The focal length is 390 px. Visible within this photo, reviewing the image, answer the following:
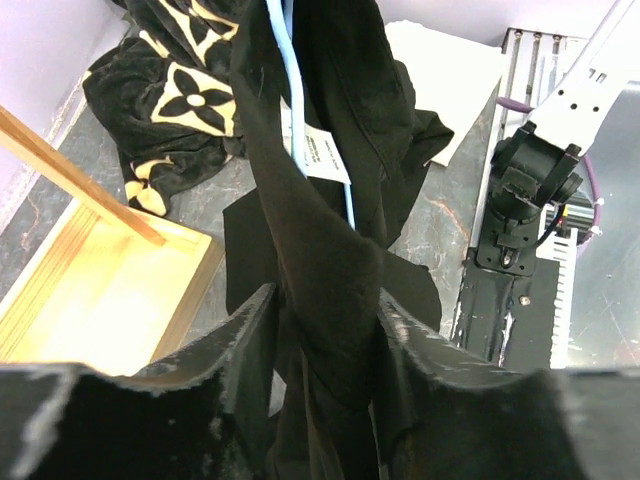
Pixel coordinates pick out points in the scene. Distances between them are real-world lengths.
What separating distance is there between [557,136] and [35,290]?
0.671 metres

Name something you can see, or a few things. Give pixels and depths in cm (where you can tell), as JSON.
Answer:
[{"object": "light-blue hanger", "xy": [295, 74]}, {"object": "black shirt", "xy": [330, 241], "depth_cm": 10.2}, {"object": "white tag", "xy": [322, 154], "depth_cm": 14.6}]

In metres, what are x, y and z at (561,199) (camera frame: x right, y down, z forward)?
(0.246, -0.042, 0.405)

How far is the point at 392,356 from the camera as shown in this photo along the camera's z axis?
0.085 m

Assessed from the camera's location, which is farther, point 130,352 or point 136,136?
point 136,136

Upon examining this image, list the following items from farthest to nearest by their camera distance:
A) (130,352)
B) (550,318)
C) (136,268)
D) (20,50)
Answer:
(20,50), (136,268), (130,352), (550,318)

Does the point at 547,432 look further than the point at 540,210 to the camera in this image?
No

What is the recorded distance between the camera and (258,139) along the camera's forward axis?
0.339ft

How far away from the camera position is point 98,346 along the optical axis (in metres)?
0.518

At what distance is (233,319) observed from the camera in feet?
0.342

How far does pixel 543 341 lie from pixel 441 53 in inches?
18.25

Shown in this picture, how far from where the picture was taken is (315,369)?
123 mm

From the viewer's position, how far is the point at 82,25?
704mm

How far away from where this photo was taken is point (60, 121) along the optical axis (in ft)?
2.266

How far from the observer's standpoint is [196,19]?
0.569m

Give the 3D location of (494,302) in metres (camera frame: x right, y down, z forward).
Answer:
(0.207, 0.078, 0.479)

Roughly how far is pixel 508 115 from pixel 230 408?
0.632 meters

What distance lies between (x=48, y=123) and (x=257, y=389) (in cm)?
78.4
